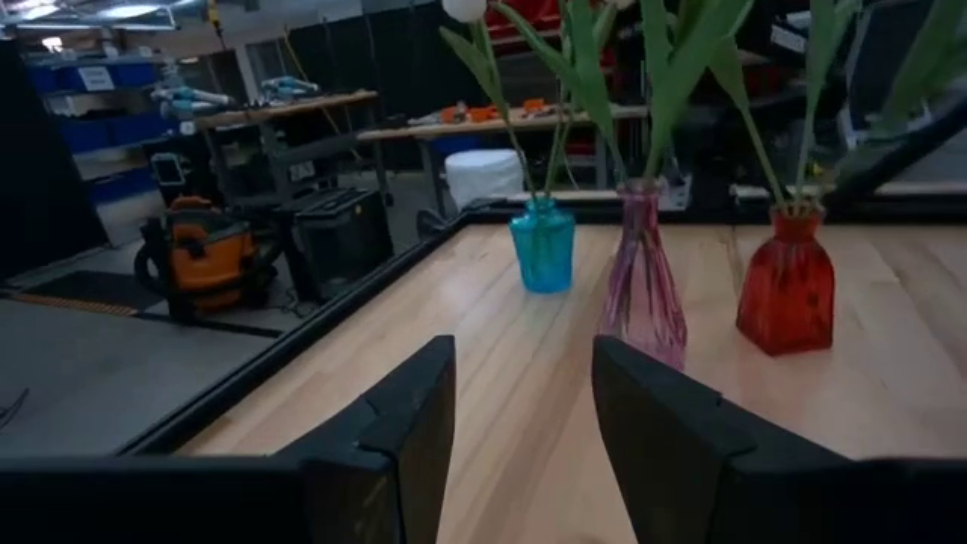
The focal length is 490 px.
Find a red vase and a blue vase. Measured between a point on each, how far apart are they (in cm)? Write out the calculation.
Red vase: pixel (783, 319), depth ≈ 36.4 cm
Blue vase: pixel (541, 228), depth ≈ 51.2 cm
Gap across the image ≈ 18.4 cm
Depth gap = 51.2 − 36.4 = 14.8 cm
Total distance = √(gap across the image² + depth gap²) = √(18.4² + 14.8²) = 23.6 cm
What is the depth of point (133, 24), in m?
4.325
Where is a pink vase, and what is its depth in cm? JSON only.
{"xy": [642, 319], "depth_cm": 36.5}
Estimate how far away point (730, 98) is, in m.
0.599
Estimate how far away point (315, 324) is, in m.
0.502
